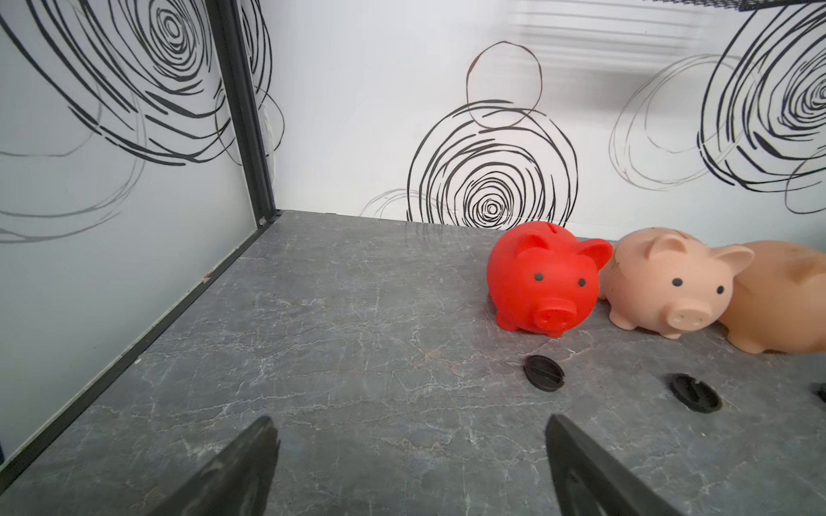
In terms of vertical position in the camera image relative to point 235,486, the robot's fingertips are further up.
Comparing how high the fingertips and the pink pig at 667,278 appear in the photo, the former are lower.
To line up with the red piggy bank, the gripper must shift right.
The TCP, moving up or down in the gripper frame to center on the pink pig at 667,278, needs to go 0.052 metres down.
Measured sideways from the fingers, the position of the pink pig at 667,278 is 0.249 metres right.
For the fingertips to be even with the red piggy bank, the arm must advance 0.168 metres.
